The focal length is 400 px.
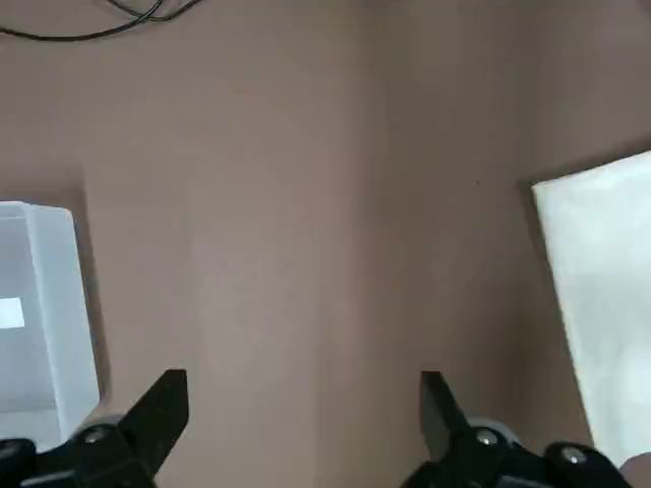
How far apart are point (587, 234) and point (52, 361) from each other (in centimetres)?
76.4

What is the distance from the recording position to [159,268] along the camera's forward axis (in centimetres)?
58.2

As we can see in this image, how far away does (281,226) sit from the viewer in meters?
0.58

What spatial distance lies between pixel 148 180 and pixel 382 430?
20.50 inches

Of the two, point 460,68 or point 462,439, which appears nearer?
point 462,439

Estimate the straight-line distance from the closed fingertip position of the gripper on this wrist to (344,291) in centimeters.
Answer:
43.9

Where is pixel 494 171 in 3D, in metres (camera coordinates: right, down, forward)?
(0.249, -0.116, 0.583)

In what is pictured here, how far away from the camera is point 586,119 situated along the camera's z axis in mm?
579

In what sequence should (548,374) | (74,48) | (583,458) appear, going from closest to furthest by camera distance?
(583,458)
(74,48)
(548,374)

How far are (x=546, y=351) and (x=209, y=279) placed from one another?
53.2 cm

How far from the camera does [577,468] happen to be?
0.278 ft

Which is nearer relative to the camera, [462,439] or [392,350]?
[462,439]

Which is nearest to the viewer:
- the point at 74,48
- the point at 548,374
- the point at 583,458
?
the point at 583,458

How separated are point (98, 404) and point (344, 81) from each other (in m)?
0.61

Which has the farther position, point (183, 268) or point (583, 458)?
point (183, 268)

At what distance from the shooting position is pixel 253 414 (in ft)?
2.00

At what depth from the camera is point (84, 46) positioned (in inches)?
21.62

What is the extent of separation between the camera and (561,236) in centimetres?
59.5

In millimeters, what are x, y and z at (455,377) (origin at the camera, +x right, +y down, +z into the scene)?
(199, 200, 612)

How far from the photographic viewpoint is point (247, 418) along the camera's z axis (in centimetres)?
60.9

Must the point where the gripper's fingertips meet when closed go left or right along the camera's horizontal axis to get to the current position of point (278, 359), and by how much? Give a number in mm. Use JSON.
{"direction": "left", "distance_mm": 66}

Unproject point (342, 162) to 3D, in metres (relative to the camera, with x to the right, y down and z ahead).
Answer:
(0.022, -0.127, 0.575)

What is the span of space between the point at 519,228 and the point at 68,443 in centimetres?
61.5

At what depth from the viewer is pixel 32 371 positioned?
0.58 m

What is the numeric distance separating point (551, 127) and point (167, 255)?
1.965 ft

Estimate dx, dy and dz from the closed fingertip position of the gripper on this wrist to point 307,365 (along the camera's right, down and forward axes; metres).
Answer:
(-0.022, 0.127, 0.447)

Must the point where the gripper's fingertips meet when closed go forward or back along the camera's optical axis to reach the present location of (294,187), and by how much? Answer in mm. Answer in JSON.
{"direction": "forward", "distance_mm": 421}
